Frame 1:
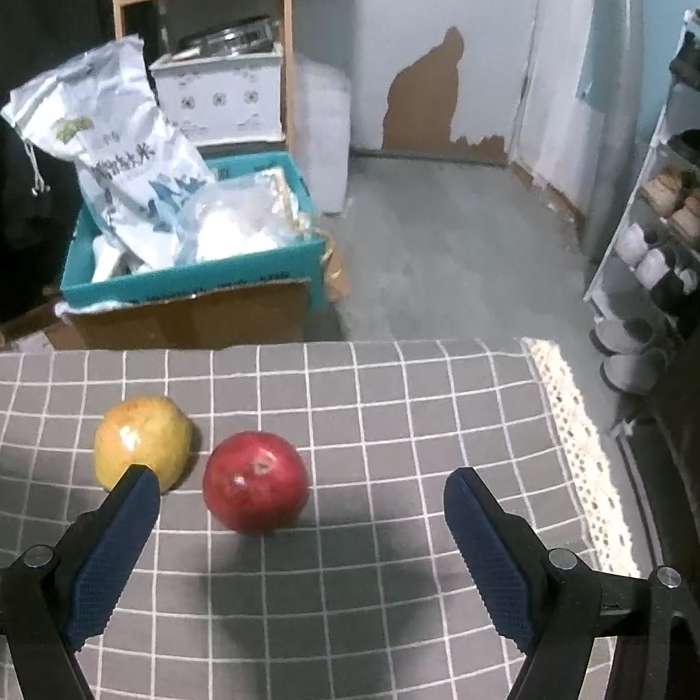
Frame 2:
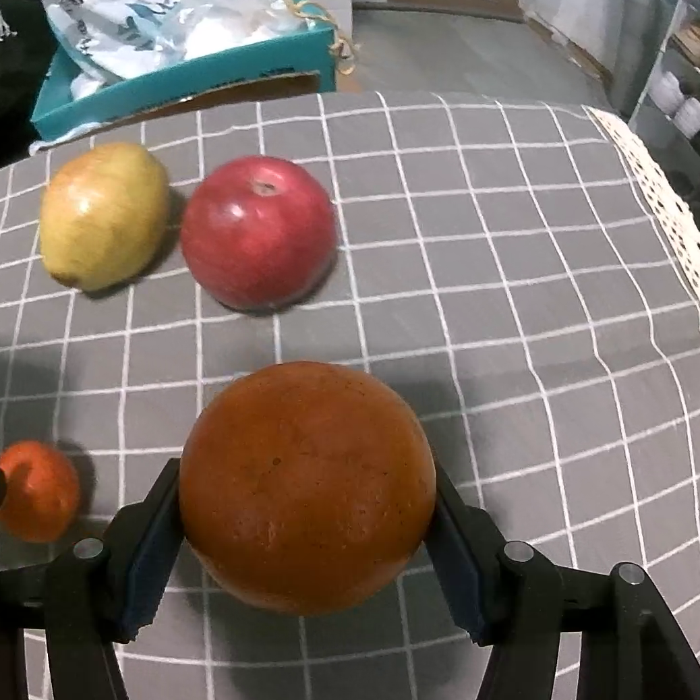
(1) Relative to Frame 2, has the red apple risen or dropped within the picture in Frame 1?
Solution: dropped
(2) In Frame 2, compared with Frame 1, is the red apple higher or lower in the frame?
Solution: higher
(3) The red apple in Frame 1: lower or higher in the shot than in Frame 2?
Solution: lower
